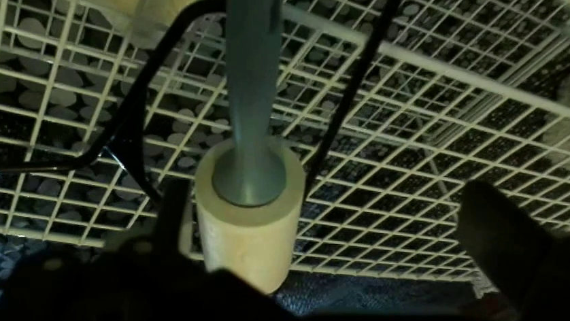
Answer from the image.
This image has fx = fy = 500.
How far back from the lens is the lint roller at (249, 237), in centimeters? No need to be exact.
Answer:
26cm
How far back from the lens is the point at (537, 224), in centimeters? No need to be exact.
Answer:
14cm
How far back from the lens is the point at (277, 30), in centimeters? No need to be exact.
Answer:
19cm
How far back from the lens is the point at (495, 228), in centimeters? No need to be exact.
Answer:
15cm
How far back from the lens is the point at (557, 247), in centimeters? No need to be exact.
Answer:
13cm
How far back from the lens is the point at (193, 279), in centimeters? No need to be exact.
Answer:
10cm
